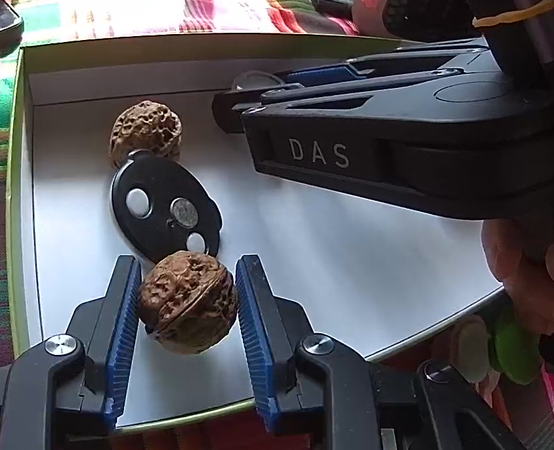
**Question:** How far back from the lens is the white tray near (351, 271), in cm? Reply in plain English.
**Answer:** 16.3 cm or so.

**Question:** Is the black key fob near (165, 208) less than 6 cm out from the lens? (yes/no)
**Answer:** No.

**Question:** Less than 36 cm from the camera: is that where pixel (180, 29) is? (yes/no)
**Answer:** Yes.

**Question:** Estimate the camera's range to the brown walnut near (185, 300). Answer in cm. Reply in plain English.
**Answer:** It's roughly 10.9 cm from the lens.

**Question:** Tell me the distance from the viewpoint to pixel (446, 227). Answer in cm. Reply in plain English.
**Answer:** About 19.4 cm from the camera.

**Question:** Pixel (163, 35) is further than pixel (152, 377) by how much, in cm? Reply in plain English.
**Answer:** It's 3.3 cm farther away.

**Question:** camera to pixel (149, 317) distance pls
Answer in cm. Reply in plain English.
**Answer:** Somewhere near 10.9 cm.

